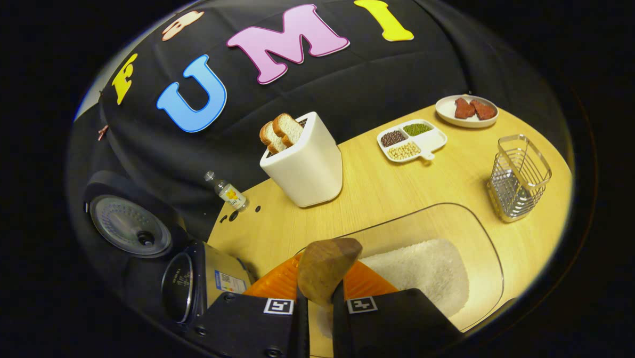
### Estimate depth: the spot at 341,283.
Depth: 0.088 m.

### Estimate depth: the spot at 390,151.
Depth: 0.390 m.

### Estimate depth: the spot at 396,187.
Depth: 0.318 m.

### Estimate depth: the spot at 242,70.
Depth: 0.429 m.

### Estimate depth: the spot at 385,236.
Depth: 0.252 m.

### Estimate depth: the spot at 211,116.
Depth: 0.508 m.

